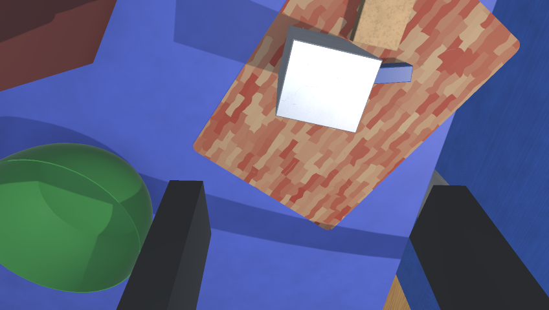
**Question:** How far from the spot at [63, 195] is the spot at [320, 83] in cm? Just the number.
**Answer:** 44.9

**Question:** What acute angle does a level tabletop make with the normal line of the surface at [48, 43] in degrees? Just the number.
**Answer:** 0

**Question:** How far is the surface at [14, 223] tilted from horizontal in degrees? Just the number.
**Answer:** 78

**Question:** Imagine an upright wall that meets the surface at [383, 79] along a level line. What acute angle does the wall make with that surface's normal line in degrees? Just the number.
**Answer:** 0

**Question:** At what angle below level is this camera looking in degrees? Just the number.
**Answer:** 63

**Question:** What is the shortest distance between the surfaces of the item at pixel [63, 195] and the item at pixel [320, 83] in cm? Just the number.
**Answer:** 22.8

